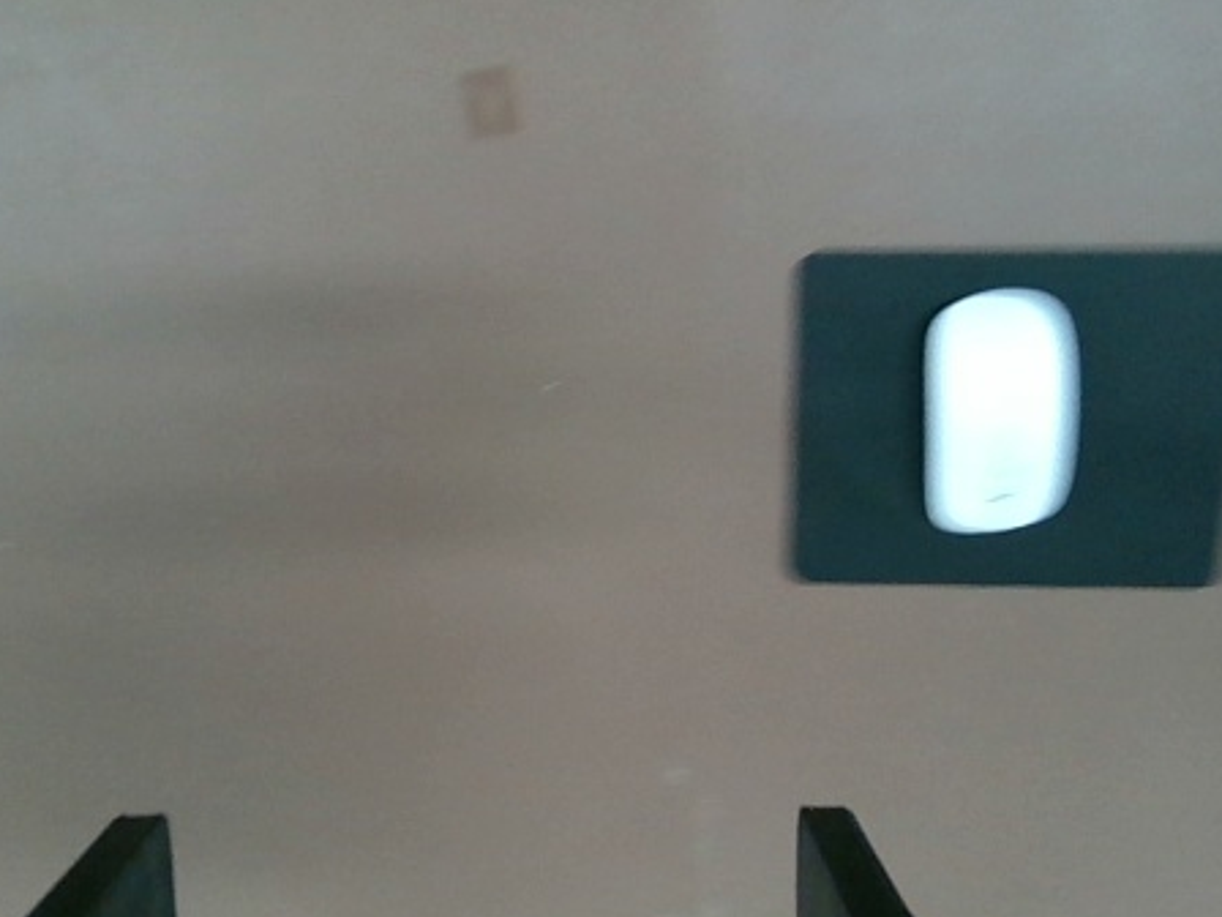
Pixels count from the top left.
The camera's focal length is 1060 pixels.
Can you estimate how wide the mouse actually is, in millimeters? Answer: 71
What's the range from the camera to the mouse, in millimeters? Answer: 485
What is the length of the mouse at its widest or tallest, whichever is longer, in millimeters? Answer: 114
